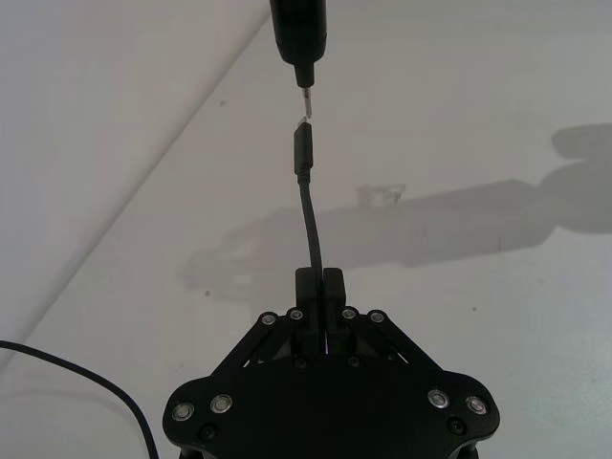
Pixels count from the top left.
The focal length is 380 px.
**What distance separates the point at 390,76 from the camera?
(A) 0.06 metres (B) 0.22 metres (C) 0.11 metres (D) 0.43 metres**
(D)

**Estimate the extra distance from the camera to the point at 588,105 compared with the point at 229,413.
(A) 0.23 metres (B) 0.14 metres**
(A)

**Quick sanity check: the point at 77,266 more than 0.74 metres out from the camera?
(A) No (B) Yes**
(A)

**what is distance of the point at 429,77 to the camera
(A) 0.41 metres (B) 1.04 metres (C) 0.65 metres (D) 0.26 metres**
(A)

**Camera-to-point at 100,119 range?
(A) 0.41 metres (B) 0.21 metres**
(A)

